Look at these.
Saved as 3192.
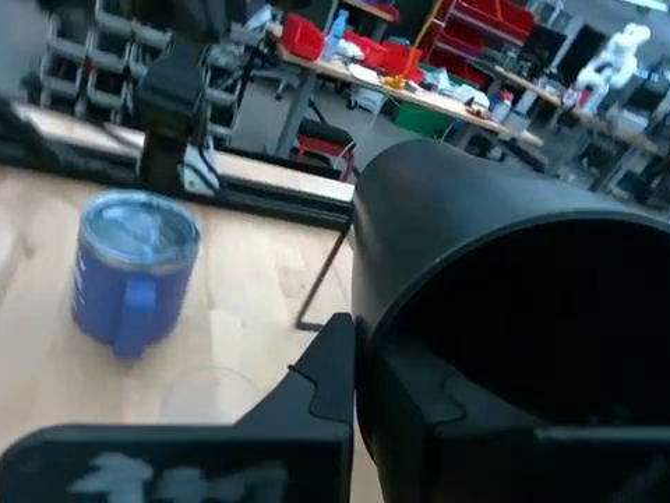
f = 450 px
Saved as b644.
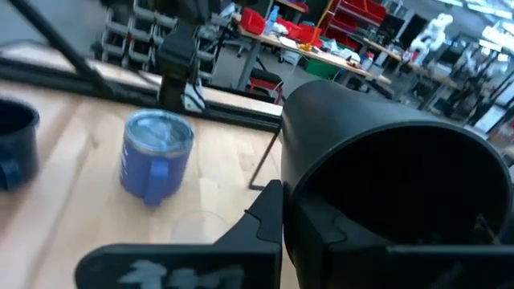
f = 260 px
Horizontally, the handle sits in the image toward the left.
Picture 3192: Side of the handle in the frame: left.
